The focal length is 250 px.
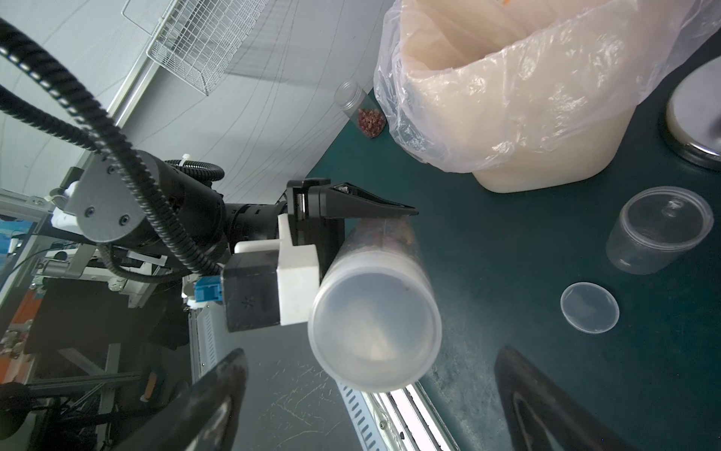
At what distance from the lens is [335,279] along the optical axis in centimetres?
9.8

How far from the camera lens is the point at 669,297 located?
280 mm

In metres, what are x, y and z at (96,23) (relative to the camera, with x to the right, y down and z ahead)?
(-0.459, -0.304, 0.422)

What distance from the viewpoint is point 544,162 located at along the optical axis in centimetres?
29.7

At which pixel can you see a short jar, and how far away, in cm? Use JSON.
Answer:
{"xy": [361, 110], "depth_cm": 57.9}

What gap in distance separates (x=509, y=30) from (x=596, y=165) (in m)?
0.205

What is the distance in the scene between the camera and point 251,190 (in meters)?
0.714

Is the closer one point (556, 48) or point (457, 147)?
point (556, 48)

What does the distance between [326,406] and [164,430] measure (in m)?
0.484

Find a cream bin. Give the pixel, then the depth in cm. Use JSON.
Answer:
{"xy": [546, 117], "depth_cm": 20.1}

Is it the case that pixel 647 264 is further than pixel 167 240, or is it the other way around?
pixel 647 264

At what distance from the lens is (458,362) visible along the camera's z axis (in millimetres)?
373

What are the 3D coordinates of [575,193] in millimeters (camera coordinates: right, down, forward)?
(295, -35, 363)

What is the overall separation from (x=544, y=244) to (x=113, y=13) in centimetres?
77.3

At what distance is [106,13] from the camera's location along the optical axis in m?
0.421

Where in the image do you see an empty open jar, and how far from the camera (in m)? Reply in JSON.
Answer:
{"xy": [659, 231], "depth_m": 0.236}

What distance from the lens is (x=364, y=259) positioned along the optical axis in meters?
0.102

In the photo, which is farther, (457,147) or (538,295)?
(538,295)

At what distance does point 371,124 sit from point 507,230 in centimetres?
37.7

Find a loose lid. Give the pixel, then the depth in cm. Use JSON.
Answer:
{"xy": [589, 308], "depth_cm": 31.1}

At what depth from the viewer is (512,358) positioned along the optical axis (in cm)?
9.1
